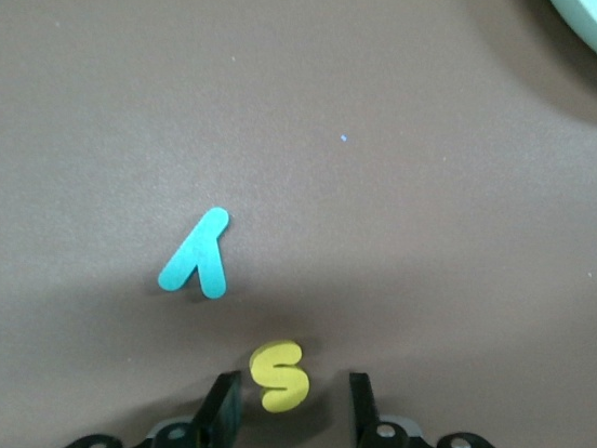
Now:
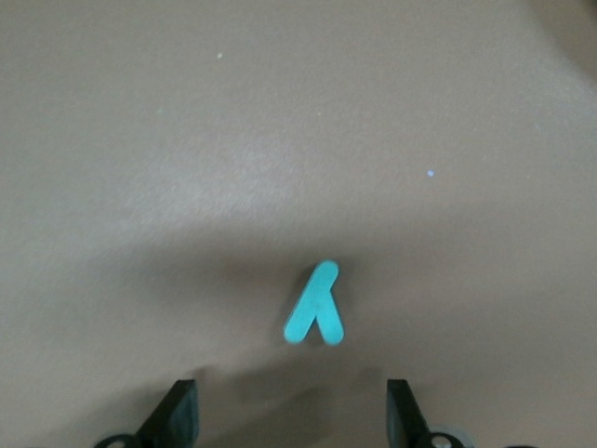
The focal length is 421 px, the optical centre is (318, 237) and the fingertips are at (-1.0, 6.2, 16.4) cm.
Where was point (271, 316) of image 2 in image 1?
[148, 260]
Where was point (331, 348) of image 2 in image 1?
[211, 303]
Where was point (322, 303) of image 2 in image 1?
[206, 252]
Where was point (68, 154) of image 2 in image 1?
out of view
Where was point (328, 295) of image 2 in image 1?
[213, 245]
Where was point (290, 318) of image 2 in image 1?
[167, 263]
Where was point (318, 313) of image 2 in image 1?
[200, 262]
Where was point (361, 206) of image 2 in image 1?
[266, 159]
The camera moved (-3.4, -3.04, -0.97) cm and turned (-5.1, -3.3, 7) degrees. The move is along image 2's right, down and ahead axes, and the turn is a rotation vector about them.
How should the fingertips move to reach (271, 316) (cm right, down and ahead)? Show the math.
In image 1: (148, 260)
Lens distortion: small
With the camera's turn undone = (148, 260) rotated by (5.1, 3.3, -7) degrees = (178, 241)
Disparity in x = 178 - 271 = -93 px
Pixels from centre = 178 - 318 = -140 px
Depth = (focal length · move right - pixels from centre · move ahead) / disparity = (421 · (-3.4) - (-140) · (-0.97)) / (-93) = (-1431.4 - 135.8) / (-93) = -1567.2 / (-93) = 16.9 cm
Right of the camera = (x - centre x) · depth / focal length = (271 - 318) · 16.9 / 421 = -1.9 cm
Down from the camera = (y - centre y) · depth / focal length = (316 - 237) · 16.9 / 421 = 3.2 cm
Offset = (right, down, depth) - fingertips = (-1.9, 3.2, 16.9) - (-1.0, 6.2, 16.4) = (-0.9, -3.0, 0.5) cm
Would closing now pinch that exact spot? no
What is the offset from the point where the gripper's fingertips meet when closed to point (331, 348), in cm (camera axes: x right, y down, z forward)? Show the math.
In image 1: (211, 303)
Lens distortion: small
With the camera's turn undone = (211, 303) rotated by (5.1, 3.3, -7) degrees = (244, 275)
Disparity in x = 244 - 331 = -87 px
Pixels from centre = 244 - 318 = -74 px
Depth = (focal length · move right - pixels from centre · move ahead) / disparity = (421 · (-3.4) - (-74) · (-0.97)) / (-87) = (-1431.4 - 71.78) / (-87) = -1503.18 / (-87) = 17.3 cm
Right of the camera = (x - centre x) · depth / focal length = (331 - 318) · 17.3 / 421 = 0.5 cm
Down from the camera = (y - centre y) · depth / focal length = (348 - 237) · 17.3 / 421 = 4.6 cm
Offset = (right, down, depth) - fingertips = (0.5, 4.6, 17.3) - (-1.0, 6.2, 16.4) = (1.5, -1.6, 0.9) cm
Would closing now pinch that exact spot? maybe
